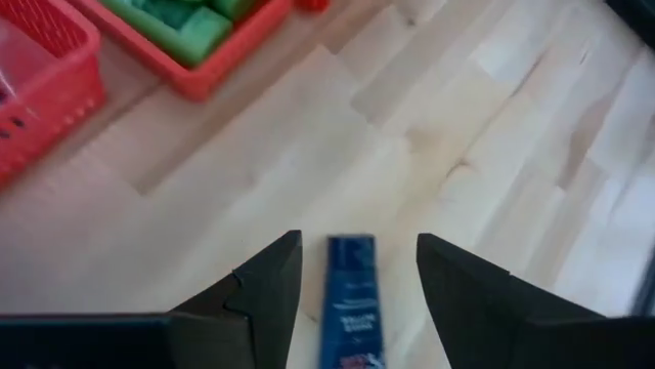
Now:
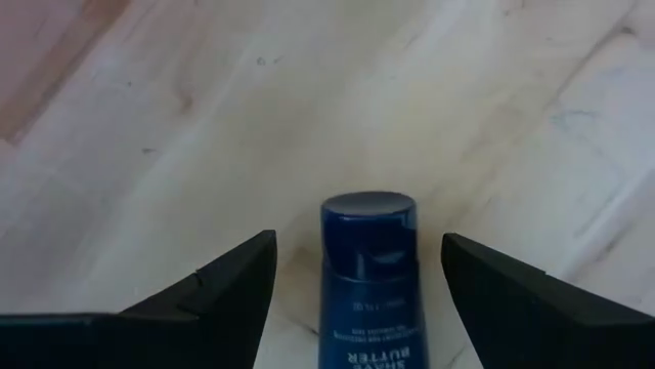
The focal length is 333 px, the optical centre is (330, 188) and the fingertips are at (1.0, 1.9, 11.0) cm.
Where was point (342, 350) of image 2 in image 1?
[337, 314]
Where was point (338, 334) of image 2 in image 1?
[335, 304]
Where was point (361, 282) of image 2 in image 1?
[350, 272]
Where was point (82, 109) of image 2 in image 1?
[192, 177]
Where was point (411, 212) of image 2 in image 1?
[373, 240]
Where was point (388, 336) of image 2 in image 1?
[363, 305]
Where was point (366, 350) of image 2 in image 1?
[351, 313]
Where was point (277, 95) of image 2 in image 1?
[300, 180]
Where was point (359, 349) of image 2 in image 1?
[347, 313]
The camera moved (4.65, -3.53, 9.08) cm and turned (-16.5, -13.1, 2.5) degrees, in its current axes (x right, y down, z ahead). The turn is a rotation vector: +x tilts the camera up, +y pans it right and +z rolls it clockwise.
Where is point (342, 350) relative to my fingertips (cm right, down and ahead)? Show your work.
In image 1: (337, 314)
Lens distortion: small
Corrected for the turn = (337, 314) rotated by (16.5, 13.1, -2.5) degrees = (416, 212)
Parallax in y = 212 - 350 = -138 px
Pixels from centre = 212 - 188 = 24 px
Depth = (focal length * move down - pixels from centre * move ahead) / parallax = (333 * (-3.53) - 24 * 9.08) / (-138) = (-1175.49 - 217.92) / (-138) = -1393.41 / (-138) = 10.1 cm
Right of the camera = (x - centre x) * depth / focal length = (342 - 330) * 10.1 / 333 = 0.4 cm
Down from the camera = (y - centre y) * depth / focal length = (350 - 188) * 10.1 / 333 = 4.9 cm
Offset = (right, down, depth) - fingertips = (0.4, 4.9, 10.1) - (1.0, 1.9, 11.0) = (-0.6, 3.0, -0.9) cm
Between the fingers? no
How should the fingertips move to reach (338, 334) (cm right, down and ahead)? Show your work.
In image 1: (335, 304)
Lens distortion: small
Corrected for the turn = (335, 304) rotated by (16.5, 13.1, -2.5) degrees = (414, 203)
Parallax in y = 203 - 334 = -131 px
Pixels from centre = 203 - 188 = 15 px
Depth = (focal length * move down - pixels from centre * move ahead) / parallax = (333 * (-3.53) - 15 * 9.08) / (-131) = (-1175.49 - 136.2) / (-131) = -1311.69 / (-131) = 10.0 cm
Right of the camera = (x - centre x) * depth / focal length = (338 - 330) * 10.0 / 333 = 0.2 cm
Down from the camera = (y - centre y) * depth / focal length = (334 - 188) * 10.0 / 333 = 4.4 cm
Offset = (right, down, depth) - fingertips = (0.2, 4.4, 10.0) - (1.0, 1.9, 11.0) = (-0.8, 2.5, -1.0) cm
Between the fingers? no
